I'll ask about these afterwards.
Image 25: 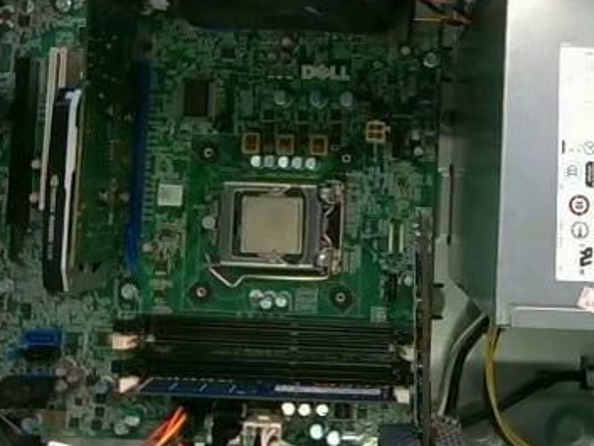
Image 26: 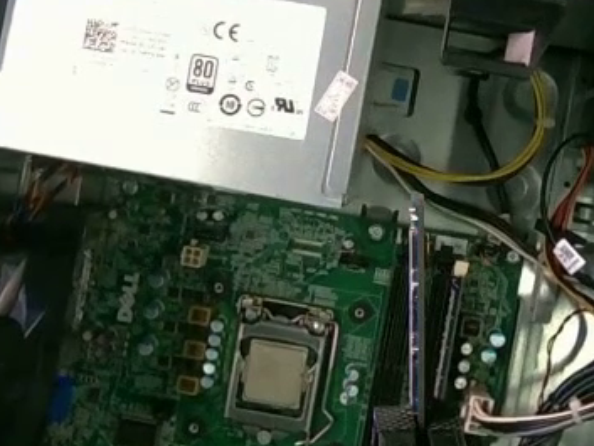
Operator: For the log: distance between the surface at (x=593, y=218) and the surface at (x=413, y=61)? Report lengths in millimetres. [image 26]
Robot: 127 mm
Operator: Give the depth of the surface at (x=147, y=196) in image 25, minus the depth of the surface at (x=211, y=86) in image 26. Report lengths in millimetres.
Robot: 159 mm
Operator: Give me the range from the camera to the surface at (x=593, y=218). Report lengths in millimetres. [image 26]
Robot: 337 mm
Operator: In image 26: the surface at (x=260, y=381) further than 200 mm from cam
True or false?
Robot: true
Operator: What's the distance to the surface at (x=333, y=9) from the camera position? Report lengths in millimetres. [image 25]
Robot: 282 mm
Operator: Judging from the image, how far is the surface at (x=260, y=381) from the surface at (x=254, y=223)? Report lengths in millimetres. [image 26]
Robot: 81 mm
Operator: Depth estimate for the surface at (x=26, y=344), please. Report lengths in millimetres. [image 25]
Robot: 374 mm
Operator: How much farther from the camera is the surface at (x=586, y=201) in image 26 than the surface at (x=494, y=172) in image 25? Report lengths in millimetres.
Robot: 107 mm
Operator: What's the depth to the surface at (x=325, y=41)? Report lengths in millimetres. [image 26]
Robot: 207 mm
